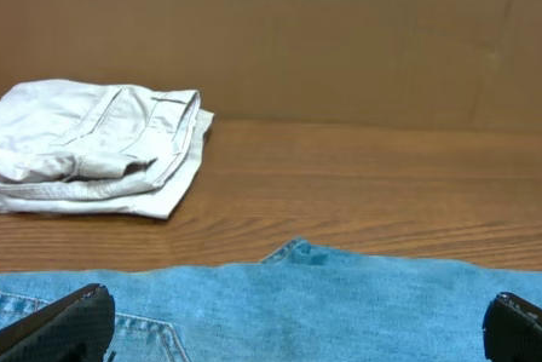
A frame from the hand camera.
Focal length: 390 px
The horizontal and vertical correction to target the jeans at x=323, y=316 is 1.7 centimetres right and 16.2 centimetres down.
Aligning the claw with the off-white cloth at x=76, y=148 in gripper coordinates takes 23.8 centimetres left and 9.0 centimetres down.
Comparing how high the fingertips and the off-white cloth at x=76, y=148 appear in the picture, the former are lower.
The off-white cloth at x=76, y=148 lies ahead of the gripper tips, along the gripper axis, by 30.8 centimetres.
